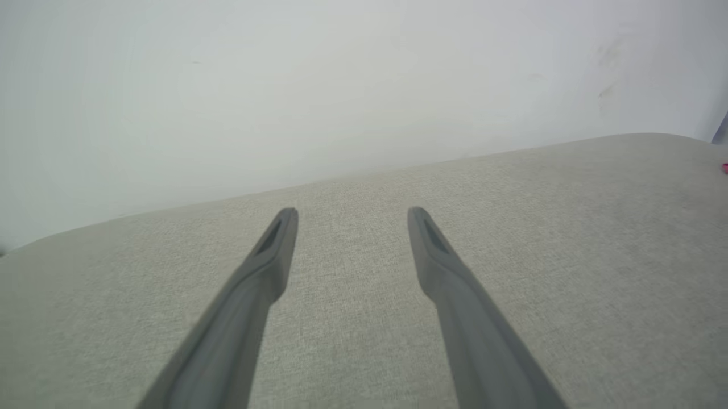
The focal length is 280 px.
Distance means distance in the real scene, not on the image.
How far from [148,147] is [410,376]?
0.580 m

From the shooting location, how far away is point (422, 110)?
563 mm

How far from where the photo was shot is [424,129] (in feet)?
1.914

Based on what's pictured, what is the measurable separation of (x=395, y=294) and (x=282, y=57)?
1.425ft

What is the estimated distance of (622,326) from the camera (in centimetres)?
17.4

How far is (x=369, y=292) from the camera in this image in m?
0.213

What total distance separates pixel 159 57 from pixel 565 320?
612 mm

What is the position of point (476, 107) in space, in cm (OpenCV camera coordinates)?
(23.4, -18.5, 58.2)

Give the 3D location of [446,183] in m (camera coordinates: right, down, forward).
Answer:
(0.103, -0.016, 0.354)

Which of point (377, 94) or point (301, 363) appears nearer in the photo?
point (301, 363)

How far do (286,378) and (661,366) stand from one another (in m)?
0.223

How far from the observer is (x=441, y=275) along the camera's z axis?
76 millimetres

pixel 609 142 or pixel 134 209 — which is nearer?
pixel 609 142

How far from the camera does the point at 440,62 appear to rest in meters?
0.522

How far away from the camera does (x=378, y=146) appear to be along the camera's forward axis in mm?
583

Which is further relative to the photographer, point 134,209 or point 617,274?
point 134,209

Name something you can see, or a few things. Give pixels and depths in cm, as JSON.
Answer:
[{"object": "white wall", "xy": [341, 86], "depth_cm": 50.9}]

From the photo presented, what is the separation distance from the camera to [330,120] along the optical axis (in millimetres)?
537
